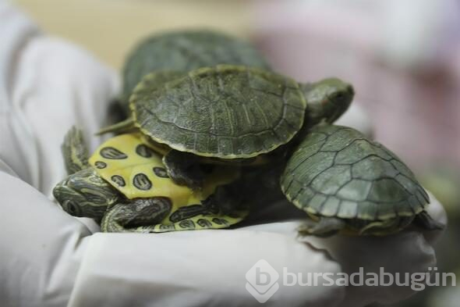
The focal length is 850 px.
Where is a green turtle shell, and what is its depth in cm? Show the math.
Pixel: (221, 112)
Edges: (133, 113), (305, 110)
Size in pixels = sqrt((305 - 133)^2 + (113 - 110)^2) = 172 px
Real size ≈ 4.0 cm
Distance = focal length * real size / size in pixels = 850 * 4.0 / 172 = 19.8 cm
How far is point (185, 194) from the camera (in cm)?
19.4
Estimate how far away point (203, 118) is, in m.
0.194
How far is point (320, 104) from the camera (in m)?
0.209
